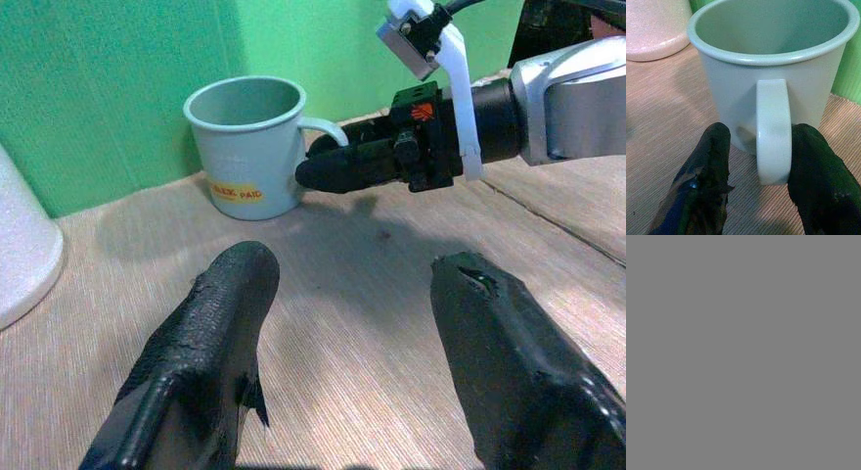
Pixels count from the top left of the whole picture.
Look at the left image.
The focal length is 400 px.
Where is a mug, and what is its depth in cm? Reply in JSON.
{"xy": [248, 148], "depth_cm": 27.1}
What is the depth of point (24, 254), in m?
0.246
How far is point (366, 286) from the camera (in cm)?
25.5
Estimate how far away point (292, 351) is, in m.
0.224
